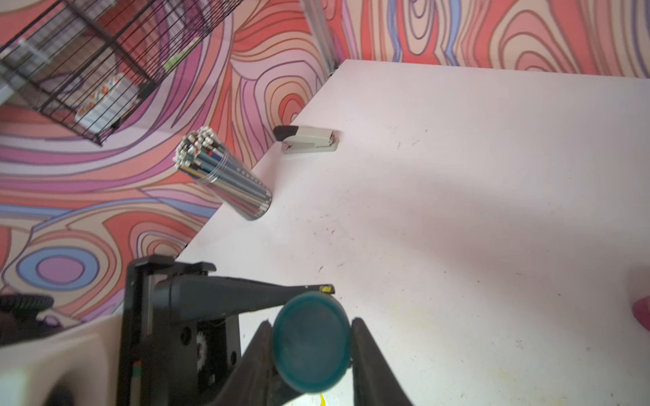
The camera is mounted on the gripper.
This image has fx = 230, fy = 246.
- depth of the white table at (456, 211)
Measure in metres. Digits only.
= 0.328
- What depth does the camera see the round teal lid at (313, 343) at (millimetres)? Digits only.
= 89
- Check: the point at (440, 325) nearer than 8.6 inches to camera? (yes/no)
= No
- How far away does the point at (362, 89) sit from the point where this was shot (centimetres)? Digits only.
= 55.5
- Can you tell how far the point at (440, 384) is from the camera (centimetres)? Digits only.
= 25.0
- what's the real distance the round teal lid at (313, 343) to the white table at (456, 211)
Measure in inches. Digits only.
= 12.5
